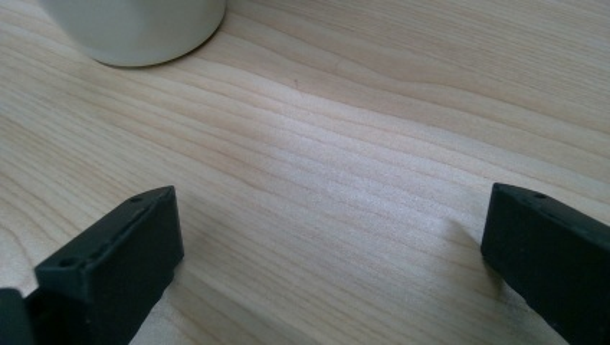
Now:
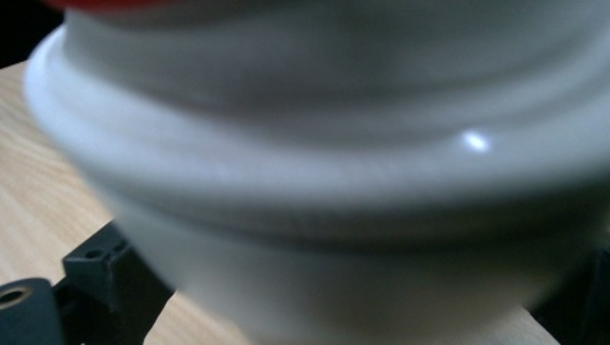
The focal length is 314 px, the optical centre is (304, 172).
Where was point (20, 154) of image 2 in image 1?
out of view
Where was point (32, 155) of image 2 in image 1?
out of view
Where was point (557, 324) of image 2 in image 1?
on the gripper
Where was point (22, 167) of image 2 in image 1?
out of view
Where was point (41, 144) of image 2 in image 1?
out of view
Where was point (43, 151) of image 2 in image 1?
out of view
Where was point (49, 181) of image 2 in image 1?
out of view
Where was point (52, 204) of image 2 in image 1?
out of view
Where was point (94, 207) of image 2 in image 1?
out of view
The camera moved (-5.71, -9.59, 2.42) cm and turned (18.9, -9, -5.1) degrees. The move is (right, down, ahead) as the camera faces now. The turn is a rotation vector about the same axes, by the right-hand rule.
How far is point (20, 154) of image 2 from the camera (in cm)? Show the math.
In image 1: out of view, so can't triangulate
Depth by eye: about 26.8 cm
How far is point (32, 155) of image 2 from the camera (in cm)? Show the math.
In image 1: out of view, so can't triangulate
Depth by eye: about 26.4 cm
